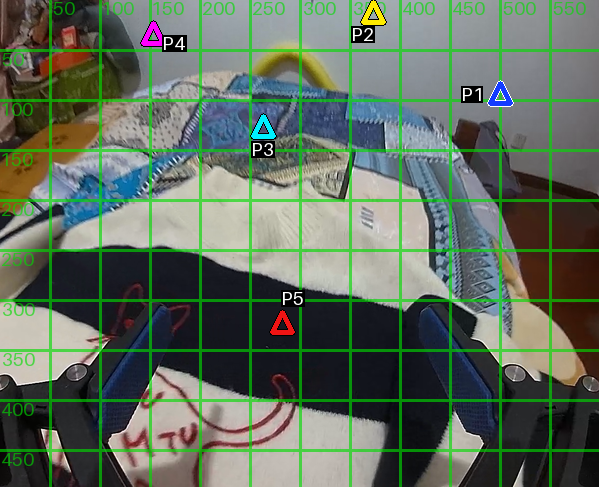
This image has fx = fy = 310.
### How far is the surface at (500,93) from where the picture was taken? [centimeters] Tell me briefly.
The surface at (500,93) sits about 121.2 cm away.

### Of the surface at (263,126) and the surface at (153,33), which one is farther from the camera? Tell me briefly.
The surface at (153,33), it's more distant.

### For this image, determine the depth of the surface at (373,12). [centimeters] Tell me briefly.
That's 107.9 cm.

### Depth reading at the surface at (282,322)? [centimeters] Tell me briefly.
Approximately 22.4 cm.

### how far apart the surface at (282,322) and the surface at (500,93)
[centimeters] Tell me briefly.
Around 165.3 cm, point to point.

